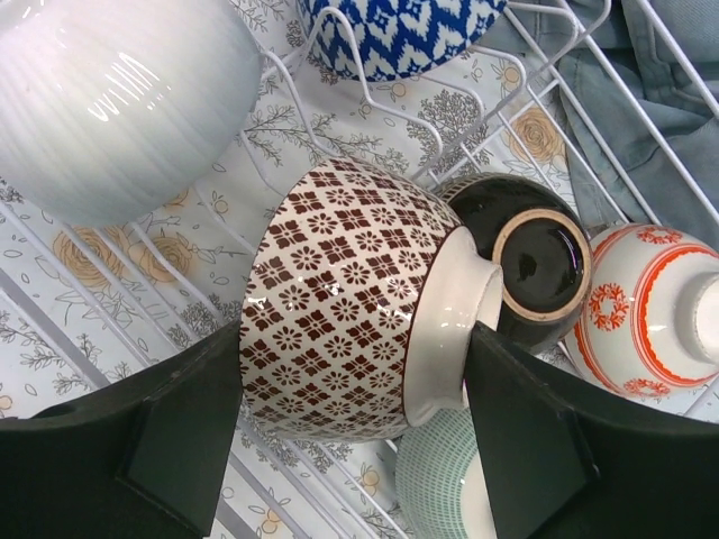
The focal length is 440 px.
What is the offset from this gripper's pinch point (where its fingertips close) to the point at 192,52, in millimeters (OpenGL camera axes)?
(-56, 96, -1)

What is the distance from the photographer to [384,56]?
204 millimetres

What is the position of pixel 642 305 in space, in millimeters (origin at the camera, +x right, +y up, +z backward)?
(155, -17, -241)

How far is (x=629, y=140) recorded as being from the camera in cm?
27.9

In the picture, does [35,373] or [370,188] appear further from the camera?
[35,373]

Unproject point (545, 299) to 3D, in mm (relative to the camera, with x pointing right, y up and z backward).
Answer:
(87, -12, -206)

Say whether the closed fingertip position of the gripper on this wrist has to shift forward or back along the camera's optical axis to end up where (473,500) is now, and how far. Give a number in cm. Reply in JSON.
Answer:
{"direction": "forward", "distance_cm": 6.3}

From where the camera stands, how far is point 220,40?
0.159 m

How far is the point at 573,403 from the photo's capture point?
7.9 centimetres

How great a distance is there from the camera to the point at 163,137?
0.150 metres

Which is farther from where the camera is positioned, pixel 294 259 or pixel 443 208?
pixel 443 208

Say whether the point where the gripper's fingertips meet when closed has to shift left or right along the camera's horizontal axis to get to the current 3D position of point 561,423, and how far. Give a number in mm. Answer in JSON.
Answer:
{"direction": "right", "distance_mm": 36}

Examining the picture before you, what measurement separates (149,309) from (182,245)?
0.041m

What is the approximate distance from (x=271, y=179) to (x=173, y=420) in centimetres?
20.0

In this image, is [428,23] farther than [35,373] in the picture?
No

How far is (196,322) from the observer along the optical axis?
0.845 ft

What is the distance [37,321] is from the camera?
24.2cm

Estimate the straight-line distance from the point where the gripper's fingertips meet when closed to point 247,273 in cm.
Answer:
13.3

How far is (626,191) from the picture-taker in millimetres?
297

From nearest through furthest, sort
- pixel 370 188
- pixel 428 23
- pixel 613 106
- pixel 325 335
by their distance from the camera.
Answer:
pixel 325 335, pixel 370 188, pixel 428 23, pixel 613 106

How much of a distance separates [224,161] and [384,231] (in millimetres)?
165

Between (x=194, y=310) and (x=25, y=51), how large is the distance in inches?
6.04

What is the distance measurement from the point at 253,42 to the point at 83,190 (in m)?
0.089

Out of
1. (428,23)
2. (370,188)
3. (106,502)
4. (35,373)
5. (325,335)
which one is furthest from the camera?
(35,373)

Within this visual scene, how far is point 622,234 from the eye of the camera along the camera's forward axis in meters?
0.268

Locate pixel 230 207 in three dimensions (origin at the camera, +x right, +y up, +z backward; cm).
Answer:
(-7.7, 4.0, -26.3)

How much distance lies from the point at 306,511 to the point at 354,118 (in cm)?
24.5
